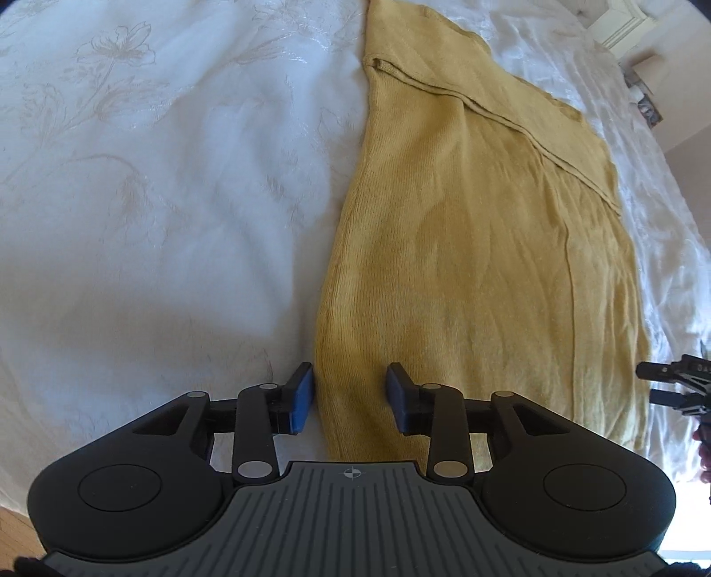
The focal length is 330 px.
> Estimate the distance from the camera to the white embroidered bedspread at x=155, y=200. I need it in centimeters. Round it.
14 centimeters
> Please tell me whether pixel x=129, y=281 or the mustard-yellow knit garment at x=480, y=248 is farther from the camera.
The mustard-yellow knit garment at x=480, y=248
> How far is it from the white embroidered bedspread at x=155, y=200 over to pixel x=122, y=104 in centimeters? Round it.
8 centimeters
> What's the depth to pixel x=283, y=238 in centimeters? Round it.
16 centimeters
